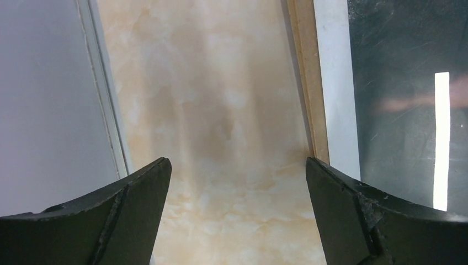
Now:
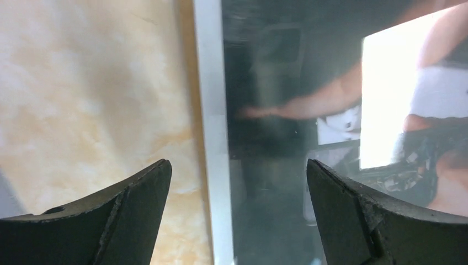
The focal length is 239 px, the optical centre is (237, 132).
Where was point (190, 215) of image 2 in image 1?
[307, 246]
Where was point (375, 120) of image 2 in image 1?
out of view
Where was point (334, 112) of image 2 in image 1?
out of view
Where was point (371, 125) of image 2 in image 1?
out of view
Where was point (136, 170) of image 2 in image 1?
[262, 180]
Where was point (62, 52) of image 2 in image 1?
[220, 37]
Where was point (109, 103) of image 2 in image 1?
[255, 100]
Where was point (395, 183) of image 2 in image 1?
out of view
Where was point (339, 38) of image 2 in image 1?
out of view
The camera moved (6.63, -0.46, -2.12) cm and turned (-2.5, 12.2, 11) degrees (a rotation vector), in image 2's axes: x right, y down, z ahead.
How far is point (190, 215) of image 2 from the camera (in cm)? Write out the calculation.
In image 1: (307, 246)
Lens distortion: small
Corrected for the turn = (307, 246) rotated by (2.5, -12.2, -11) degrees = (272, 219)
Parallax in x = 272 - 190 = 82 px
Pixels from centre = 272 - 237 = 35 px
Depth = (focal length * move right - pixels from centre * move ahead) / parallax = (239 * 6.63 - 35 * (-2.12)) / 82 = (1584.57 - (-74.2)) / 82 = 1658.77 / 82 = 20.2 cm
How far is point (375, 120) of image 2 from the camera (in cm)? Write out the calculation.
In image 1: out of view, so can't triangulate
Estimated depth: about 17.2 cm
